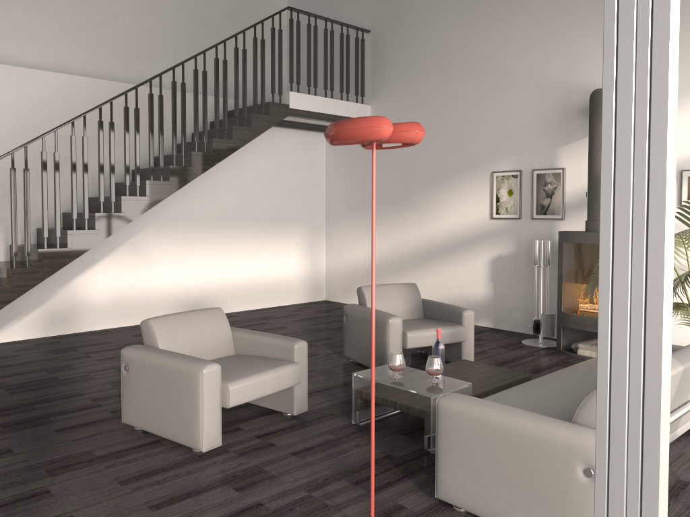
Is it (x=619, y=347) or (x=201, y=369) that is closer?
(x=619, y=347)

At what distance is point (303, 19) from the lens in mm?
9883

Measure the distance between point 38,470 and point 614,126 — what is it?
11.0 ft

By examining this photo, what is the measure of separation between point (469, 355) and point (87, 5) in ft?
21.9

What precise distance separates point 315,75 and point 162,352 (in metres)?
5.29

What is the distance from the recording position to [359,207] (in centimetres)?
903

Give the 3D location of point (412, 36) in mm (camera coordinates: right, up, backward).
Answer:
(920, 2730, -8196)

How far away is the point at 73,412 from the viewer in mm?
4227

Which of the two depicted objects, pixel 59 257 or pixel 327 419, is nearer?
pixel 327 419

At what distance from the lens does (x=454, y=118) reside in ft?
25.3

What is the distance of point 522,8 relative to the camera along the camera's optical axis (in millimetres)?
6964

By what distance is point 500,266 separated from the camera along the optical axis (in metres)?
7.26

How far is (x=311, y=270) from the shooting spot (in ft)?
31.0

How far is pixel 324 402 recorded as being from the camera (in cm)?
448

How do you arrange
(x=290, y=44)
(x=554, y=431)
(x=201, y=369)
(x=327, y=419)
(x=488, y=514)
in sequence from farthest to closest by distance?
(x=290, y=44), (x=327, y=419), (x=201, y=369), (x=488, y=514), (x=554, y=431)

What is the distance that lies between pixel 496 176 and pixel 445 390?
13.8 feet

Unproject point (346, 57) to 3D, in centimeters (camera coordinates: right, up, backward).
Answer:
(2, 254, -851)

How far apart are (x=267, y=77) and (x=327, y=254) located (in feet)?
10.3

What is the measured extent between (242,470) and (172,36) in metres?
7.22

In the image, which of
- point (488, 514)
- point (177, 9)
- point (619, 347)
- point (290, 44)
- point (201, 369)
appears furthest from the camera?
point (177, 9)

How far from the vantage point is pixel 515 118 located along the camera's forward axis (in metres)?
7.06

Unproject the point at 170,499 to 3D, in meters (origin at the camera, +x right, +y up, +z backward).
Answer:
(-0.87, -1.31, -2.96)

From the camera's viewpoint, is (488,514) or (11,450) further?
(11,450)
